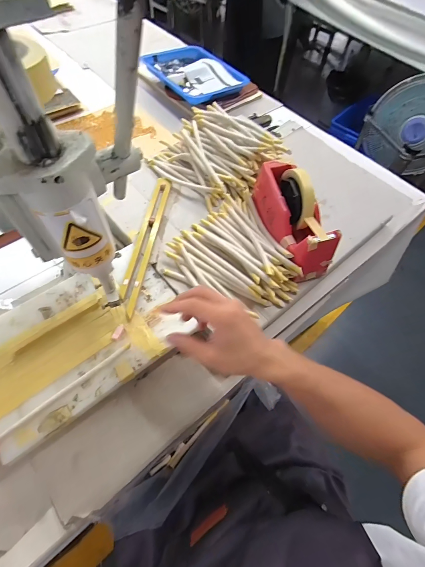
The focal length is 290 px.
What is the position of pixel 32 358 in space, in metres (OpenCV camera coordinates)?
(-0.255, 0.106, 0.415)

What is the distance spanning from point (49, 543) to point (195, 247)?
0.450 metres

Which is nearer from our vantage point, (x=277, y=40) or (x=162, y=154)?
(x=162, y=154)

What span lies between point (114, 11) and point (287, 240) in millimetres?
1282

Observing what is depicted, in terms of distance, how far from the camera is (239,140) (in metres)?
0.591

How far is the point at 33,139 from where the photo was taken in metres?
0.214

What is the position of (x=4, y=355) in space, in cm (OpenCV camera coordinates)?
(-29.1, 10.0, 41.0)

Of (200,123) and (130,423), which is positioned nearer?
(130,423)

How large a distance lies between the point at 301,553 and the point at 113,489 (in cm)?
24.8

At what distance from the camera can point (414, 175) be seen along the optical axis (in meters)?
1.490

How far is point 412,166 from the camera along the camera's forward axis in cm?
145.9

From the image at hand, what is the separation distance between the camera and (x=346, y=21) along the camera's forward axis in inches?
58.85

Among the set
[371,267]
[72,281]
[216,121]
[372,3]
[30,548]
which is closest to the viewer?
[30,548]

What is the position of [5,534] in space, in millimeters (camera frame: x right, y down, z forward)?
(-255, 309, 361)

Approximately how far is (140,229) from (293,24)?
1.810 meters

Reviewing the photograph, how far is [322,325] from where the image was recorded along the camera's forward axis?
131.1 cm

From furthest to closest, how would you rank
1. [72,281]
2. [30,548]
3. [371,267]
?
1. [371,267]
2. [72,281]
3. [30,548]

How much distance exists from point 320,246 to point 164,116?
2.049 ft

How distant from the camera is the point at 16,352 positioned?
413 millimetres

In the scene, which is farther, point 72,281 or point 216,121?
point 216,121

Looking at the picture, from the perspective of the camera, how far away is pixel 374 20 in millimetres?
1437

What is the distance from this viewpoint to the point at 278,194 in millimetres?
488

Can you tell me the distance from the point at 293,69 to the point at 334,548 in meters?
2.279
